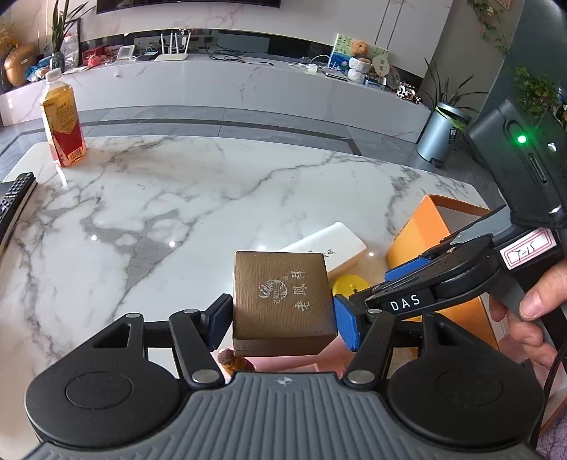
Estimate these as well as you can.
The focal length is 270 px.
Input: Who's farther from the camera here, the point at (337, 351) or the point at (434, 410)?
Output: When the point at (337, 351) and the point at (434, 410) are compared by camera distance, the farther is the point at (337, 351).
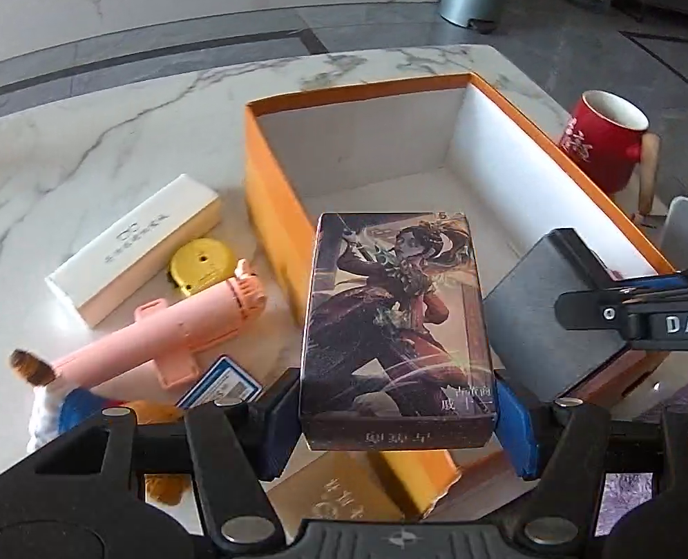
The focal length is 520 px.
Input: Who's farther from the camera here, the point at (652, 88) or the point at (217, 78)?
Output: When the point at (652, 88) and the point at (217, 78) are compared by camera distance, the farther is the point at (652, 88).
